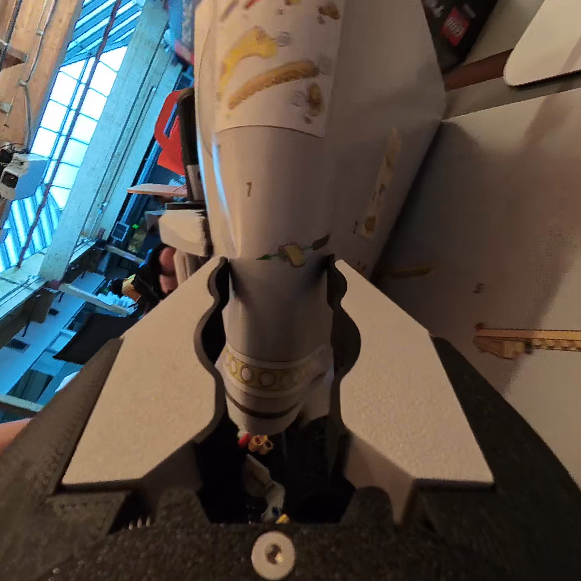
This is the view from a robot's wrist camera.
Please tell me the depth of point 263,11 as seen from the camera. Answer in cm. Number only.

12.0

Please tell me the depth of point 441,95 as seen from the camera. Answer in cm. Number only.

22.0

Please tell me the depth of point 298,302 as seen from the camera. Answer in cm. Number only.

13.9

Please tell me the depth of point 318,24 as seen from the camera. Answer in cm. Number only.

12.2

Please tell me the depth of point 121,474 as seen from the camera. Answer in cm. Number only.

6.2

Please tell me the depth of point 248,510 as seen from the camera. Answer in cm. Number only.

22.4

